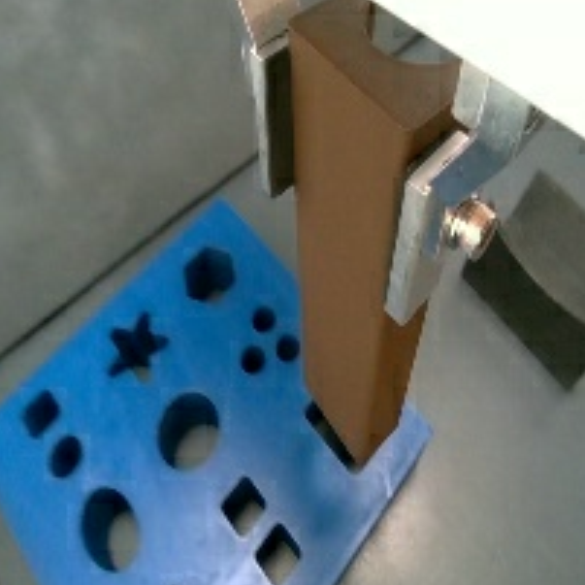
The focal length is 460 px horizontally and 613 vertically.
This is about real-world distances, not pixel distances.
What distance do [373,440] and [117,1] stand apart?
36.3 cm

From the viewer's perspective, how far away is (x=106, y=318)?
1.155 feet

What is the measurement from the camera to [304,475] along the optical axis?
11.76 inches

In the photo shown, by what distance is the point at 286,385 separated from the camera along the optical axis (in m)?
0.326

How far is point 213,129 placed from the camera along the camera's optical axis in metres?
0.456

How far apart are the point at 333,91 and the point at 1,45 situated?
362 mm

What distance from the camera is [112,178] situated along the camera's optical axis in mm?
420

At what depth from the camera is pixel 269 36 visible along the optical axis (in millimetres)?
135

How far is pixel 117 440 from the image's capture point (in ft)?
1.026

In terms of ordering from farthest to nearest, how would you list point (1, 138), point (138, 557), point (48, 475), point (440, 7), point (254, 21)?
point (1, 138) > point (48, 475) > point (138, 557) > point (254, 21) > point (440, 7)

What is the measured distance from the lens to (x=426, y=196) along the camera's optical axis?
10.6 centimetres

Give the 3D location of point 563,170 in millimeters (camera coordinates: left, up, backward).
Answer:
(-288, 98, -472)

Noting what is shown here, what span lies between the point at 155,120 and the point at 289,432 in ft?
0.843

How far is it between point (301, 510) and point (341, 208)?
0.628ft

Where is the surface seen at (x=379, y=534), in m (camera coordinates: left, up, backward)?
(-0.065, -0.134, -0.329)

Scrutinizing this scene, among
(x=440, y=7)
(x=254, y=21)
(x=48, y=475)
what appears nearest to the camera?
(x=440, y=7)

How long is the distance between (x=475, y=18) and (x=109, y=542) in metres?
0.347

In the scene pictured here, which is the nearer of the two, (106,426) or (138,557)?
(138,557)

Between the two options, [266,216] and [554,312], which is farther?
[266,216]

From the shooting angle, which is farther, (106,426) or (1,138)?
(1,138)

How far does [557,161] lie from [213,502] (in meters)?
0.435

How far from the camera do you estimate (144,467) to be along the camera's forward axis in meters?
0.305

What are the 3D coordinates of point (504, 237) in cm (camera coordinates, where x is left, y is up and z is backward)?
(-17.2, 3.4, -36.1)
